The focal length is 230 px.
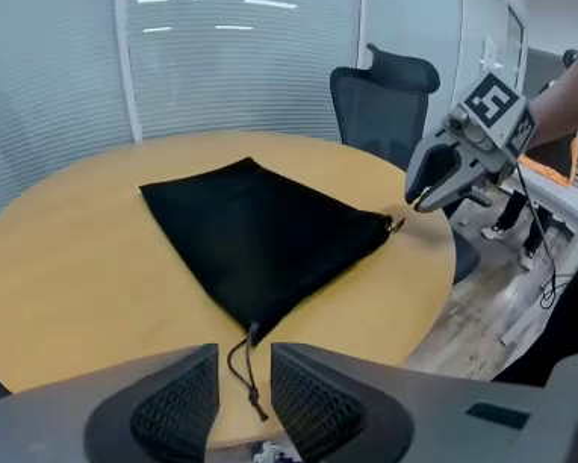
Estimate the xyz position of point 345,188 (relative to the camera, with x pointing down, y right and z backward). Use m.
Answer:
(-0.080, 0.107, -0.431)

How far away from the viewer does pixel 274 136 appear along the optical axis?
2.672ft

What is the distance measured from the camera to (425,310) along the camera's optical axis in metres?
0.198

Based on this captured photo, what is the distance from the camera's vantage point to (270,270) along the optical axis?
22.0 cm

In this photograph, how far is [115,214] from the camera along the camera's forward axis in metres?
0.290

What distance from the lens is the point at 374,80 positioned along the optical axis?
736 millimetres

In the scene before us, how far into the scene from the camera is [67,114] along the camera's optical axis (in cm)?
57.0

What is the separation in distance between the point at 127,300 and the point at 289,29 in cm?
117.3

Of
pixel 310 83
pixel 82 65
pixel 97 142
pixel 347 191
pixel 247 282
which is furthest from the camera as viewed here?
pixel 310 83

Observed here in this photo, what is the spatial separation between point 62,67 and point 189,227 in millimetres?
940

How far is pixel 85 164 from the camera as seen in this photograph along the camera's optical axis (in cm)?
52.2

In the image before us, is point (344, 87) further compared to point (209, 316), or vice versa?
point (344, 87)

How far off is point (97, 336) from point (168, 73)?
96.5 centimetres

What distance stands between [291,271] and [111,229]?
0.828ft

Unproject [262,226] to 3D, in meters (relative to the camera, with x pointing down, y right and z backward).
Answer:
(-0.007, -0.033, -0.287)

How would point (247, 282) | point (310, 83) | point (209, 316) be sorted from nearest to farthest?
1. point (209, 316)
2. point (247, 282)
3. point (310, 83)

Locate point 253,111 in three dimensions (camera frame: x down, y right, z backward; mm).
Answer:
(-548, -146, -959)

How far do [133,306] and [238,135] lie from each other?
2.574 ft

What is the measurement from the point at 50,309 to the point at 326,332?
25.5 centimetres

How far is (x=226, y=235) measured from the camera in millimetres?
262

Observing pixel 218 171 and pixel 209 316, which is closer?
pixel 209 316

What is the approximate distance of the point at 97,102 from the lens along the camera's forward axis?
0.617 meters
